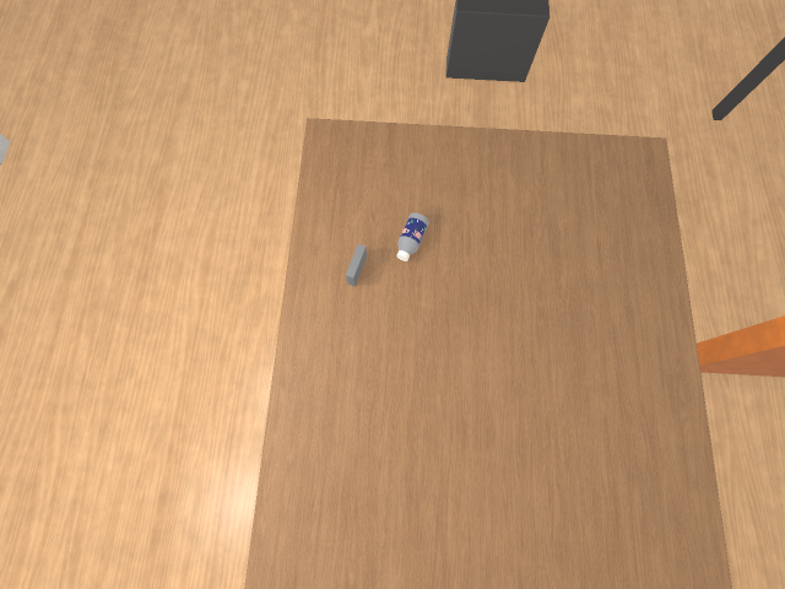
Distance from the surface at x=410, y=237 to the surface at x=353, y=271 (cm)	16.4cm
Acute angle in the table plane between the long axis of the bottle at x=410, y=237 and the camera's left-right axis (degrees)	68°
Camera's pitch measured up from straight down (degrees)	18°
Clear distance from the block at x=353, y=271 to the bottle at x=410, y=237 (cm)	7.5cm
